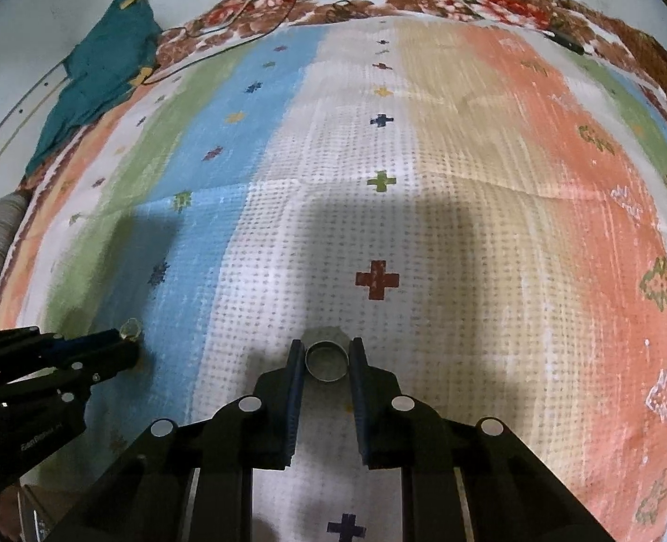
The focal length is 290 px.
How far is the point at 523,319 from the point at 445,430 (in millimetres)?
74

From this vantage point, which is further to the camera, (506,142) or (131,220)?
(131,220)

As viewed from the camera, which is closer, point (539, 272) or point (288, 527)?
point (288, 527)

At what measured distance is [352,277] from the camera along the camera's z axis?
0.445 ft

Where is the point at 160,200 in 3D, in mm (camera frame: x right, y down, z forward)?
(-141, -59, 203)

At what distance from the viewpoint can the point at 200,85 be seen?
31.3cm

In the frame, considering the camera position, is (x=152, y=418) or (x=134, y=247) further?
(x=134, y=247)

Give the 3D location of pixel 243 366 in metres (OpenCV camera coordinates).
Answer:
(-0.042, 0.045, 0.127)

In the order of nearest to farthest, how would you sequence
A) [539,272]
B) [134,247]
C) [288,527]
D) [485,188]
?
1. [288,527]
2. [539,272]
3. [485,188]
4. [134,247]

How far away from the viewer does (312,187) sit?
0.545ft

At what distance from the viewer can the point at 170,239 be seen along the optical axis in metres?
0.178

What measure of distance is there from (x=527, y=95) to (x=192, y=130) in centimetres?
33.1

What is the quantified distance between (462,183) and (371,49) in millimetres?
250

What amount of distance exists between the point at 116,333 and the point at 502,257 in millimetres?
219

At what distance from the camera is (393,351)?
4.61 inches

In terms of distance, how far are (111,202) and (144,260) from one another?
12.3 centimetres

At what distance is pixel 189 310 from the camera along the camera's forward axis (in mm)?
148

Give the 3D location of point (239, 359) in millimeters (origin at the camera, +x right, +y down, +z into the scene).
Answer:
(-45, 42, 129)

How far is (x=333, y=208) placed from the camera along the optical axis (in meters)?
0.155

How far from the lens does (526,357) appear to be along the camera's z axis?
0.334 ft

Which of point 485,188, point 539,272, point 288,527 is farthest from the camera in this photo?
point 485,188

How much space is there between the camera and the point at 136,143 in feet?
0.906

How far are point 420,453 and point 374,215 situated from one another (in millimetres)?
115
